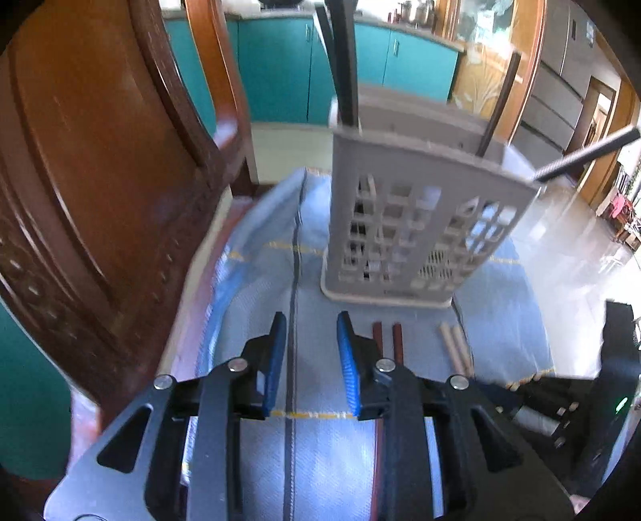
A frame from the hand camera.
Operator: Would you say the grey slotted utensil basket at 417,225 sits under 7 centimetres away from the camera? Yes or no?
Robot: no
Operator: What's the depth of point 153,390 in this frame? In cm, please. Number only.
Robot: 6.3
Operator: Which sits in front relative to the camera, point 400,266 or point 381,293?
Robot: point 400,266
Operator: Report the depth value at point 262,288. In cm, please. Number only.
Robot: 22.2
